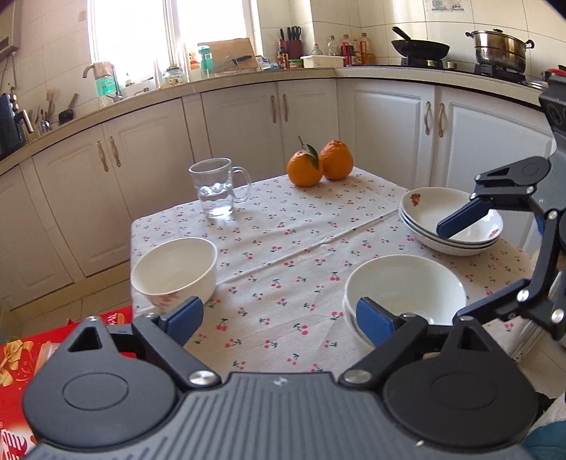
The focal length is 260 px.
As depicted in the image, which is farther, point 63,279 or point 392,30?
point 392,30

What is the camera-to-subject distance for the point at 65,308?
1.043 metres

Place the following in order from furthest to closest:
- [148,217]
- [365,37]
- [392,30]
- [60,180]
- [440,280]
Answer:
[365,37], [392,30], [60,180], [148,217], [440,280]

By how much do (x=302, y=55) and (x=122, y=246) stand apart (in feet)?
5.214

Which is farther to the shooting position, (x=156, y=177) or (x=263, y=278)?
(x=156, y=177)

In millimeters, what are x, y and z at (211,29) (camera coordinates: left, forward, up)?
(449, 1274, 1360)

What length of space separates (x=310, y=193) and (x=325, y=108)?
1.008m

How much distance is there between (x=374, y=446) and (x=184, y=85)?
1.182m

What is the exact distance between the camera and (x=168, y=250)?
0.329m

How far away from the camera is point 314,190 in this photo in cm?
55.8

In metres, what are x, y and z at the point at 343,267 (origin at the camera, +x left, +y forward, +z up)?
(-0.083, 0.341, -0.039)

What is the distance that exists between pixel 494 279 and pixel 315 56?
4.485 ft

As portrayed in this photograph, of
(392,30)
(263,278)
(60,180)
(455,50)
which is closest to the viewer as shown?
(263,278)

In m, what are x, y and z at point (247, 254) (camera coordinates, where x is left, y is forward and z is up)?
(0.048, 0.386, -0.024)

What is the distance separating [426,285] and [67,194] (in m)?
1.293

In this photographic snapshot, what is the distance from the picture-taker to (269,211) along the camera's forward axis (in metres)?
0.488

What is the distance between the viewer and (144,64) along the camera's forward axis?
1187 millimetres

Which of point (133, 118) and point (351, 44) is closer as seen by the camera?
point (133, 118)

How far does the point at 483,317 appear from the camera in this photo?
11.8 centimetres

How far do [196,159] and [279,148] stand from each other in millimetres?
432

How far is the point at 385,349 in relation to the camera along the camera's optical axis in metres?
0.072

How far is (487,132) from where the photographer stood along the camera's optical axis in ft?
2.194

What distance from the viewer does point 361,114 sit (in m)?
1.220
